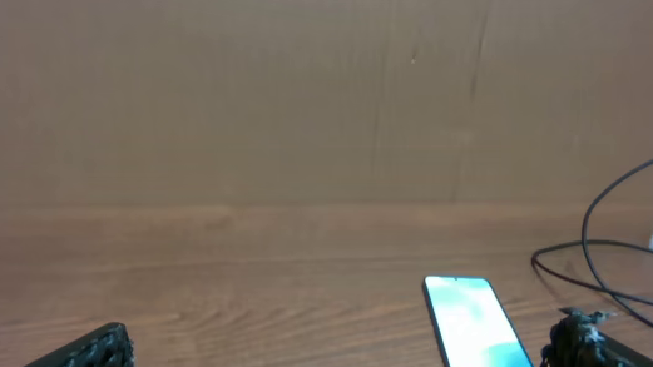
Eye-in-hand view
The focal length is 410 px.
When pixel (466, 297) and pixel (359, 137) are compared by camera distance, the farther is pixel (359, 137).
Comparing pixel (647, 178) and pixel (238, 148), the more distant object is pixel (647, 178).
The vector from pixel (359, 137) to pixel (647, 178) has a length of 54cm.
A string stretched from pixel (238, 148) to pixel (587, 294) would measure 49cm.
Looking through the camera, pixel (587, 294) is about 46cm away.
Looking through the camera, pixel (339, 361) is about 36cm away.
